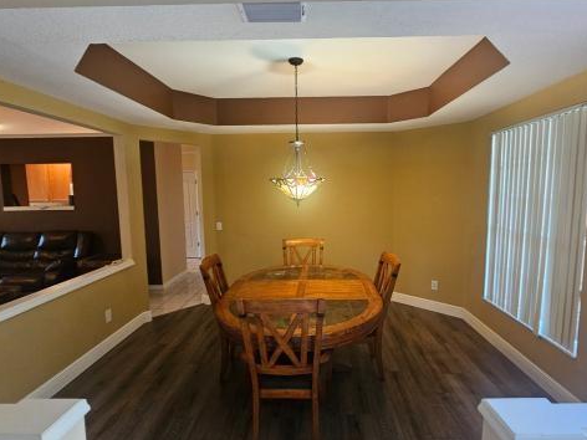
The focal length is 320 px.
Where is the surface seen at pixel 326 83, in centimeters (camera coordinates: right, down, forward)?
(35, -140, 330)

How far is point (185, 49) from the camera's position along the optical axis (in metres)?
2.43

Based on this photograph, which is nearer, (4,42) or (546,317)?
(4,42)

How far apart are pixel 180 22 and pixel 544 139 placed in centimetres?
267

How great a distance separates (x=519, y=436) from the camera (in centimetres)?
88

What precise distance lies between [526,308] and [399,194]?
6.56 ft

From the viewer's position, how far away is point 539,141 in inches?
98.3

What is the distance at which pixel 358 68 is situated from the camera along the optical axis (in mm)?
2849

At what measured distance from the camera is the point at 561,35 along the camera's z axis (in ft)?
5.12

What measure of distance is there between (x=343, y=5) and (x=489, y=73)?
4.77ft

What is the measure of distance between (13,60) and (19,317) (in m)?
1.69

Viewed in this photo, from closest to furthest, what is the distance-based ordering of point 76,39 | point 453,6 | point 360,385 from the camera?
point 453,6 → point 76,39 → point 360,385

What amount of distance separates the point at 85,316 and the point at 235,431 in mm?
1828

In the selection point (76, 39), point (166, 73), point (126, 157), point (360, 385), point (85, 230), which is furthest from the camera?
point (85, 230)

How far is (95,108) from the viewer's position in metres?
3.02

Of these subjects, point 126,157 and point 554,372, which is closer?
point 554,372

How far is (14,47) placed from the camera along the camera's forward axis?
1.79 metres

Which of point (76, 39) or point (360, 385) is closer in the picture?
point (76, 39)

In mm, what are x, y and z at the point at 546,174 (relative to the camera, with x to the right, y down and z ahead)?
(1987, -355, 2421)

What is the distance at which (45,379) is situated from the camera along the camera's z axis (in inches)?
102

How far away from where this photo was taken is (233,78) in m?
3.14

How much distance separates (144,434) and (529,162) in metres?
3.52

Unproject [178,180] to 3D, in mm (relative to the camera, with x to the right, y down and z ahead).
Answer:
(-1981, -683, 5786)
